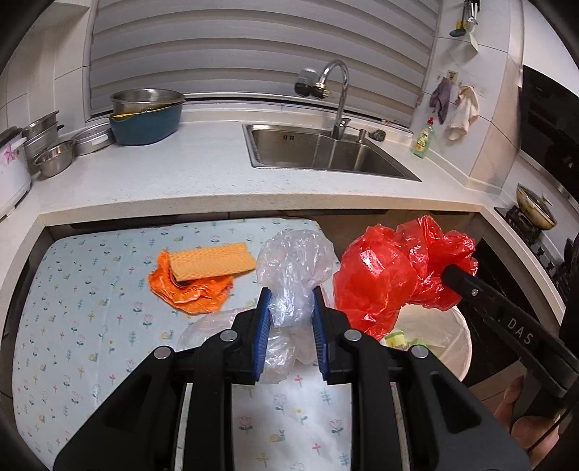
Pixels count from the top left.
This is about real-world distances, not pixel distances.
**What distance separates pixel x=164, y=132 from pixel x=243, y=336?**
0.728m

**Guess how far pixel x=469, y=156 is from the lens.**
0.735m

**Tell me the distance from the viewpoint to pixel x=164, y=132.**
0.576m

**Estimate how far from the lens pixel x=119, y=210 is.**
0.346m

**From where this photo was taken, how far away is pixel x=327, y=129?**
0.926m

**In three-dimensional space, how far apart are pixel x=119, y=210 and pixel x=243, y=299?**
0.307m

**Please tell me the depth of pixel x=243, y=299 as seen from the camera.**
0.318m

**Please report the distance between the lens and pixel x=398, y=119.**
1.027m

